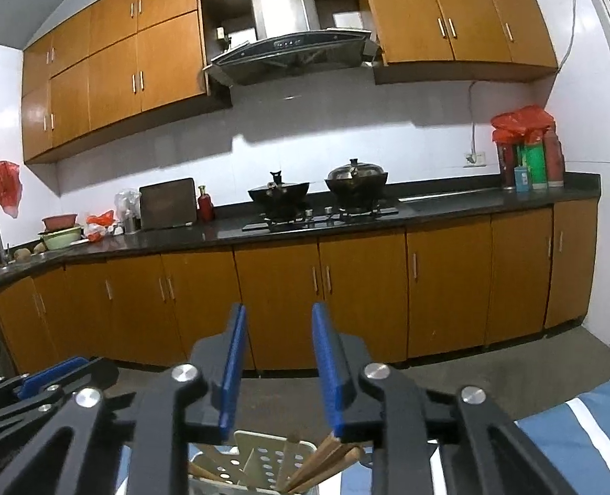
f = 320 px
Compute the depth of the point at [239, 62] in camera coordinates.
Roughly 136.3 cm from the viewpoint.
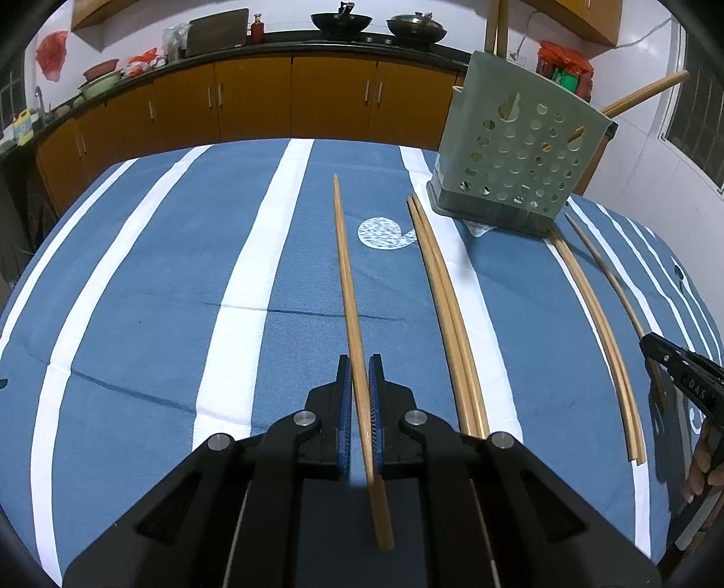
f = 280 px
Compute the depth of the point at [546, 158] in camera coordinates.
Roughly 17.2 cm from the viewpoint.
